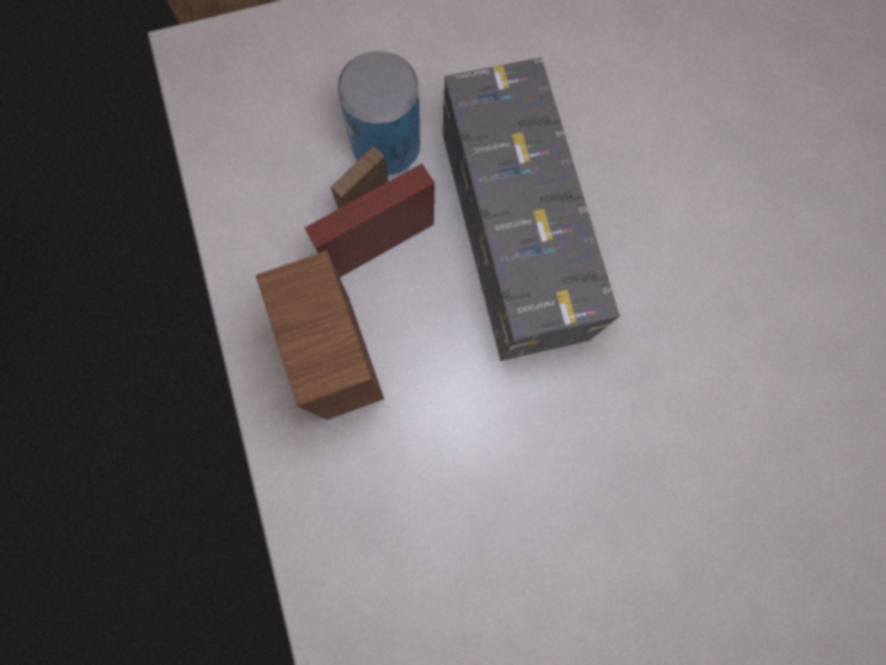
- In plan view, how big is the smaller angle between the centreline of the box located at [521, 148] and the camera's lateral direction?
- ~77°
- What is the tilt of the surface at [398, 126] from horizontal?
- ~90°
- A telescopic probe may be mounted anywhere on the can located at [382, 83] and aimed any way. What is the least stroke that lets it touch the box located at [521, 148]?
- ~25 mm
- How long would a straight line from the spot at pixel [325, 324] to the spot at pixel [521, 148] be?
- ~238 mm
